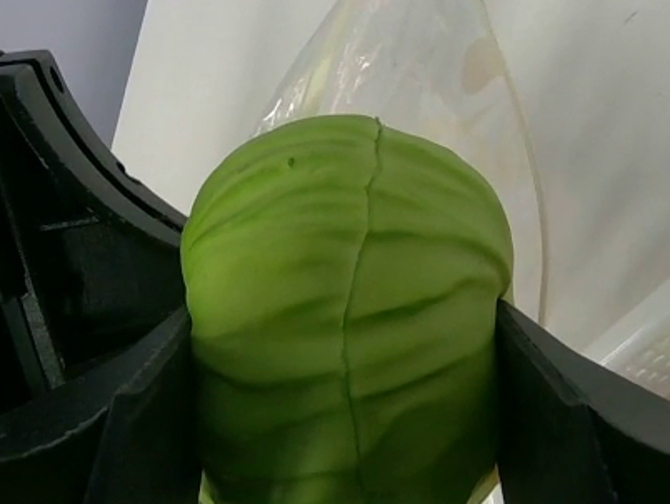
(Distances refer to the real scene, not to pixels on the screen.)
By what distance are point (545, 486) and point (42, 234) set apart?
0.127m

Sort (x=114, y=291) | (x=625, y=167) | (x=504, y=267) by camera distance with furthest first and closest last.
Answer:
(x=625, y=167), (x=114, y=291), (x=504, y=267)

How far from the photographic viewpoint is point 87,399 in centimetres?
9.0

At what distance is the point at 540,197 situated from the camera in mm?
396

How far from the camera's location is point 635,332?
26.4 centimetres

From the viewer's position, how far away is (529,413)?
0.111 metres

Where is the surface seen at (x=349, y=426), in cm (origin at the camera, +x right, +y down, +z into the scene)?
(0.2, 2.9, 11.2)

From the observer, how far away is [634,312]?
266 millimetres

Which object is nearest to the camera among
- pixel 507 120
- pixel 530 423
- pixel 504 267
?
pixel 530 423

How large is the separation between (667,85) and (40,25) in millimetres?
554

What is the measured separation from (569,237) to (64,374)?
11.97 inches

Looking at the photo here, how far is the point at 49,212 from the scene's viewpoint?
0.161m

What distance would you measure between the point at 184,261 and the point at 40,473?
0.220 feet

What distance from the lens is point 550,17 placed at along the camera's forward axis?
0.396 m

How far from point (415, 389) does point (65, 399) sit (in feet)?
0.183

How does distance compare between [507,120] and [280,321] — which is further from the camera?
[507,120]

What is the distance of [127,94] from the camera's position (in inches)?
25.91

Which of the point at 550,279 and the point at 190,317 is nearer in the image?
the point at 190,317

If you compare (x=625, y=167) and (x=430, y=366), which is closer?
(x=430, y=366)

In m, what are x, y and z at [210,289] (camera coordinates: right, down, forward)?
(-0.023, 0.007, 0.120)

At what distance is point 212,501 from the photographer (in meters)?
0.128

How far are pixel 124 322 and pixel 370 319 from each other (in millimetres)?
91

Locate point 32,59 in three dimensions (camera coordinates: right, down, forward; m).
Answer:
(-0.077, -0.049, 0.167)
